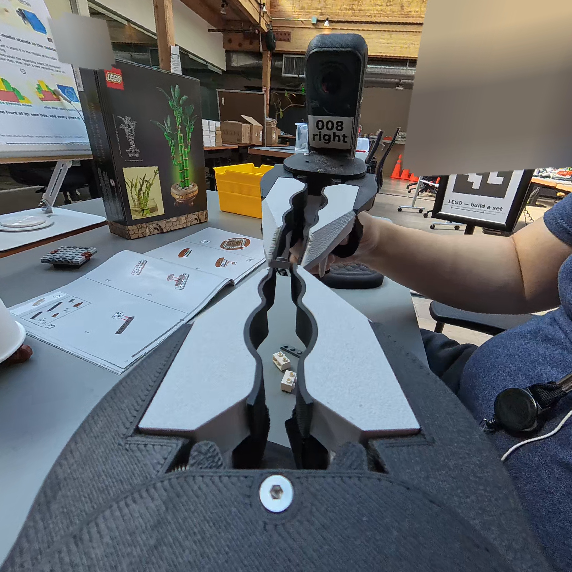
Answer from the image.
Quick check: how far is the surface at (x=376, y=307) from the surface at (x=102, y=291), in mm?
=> roughly 352 mm
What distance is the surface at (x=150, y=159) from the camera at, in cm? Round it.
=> I'd say 50 cm.
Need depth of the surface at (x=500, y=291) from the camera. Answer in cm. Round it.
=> Around 37 cm.
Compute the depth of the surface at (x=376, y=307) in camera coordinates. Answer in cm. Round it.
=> 39 cm from the camera.
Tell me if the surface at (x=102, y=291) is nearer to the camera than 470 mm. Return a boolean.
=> True
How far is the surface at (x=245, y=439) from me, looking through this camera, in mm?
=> Looks like 183 mm.
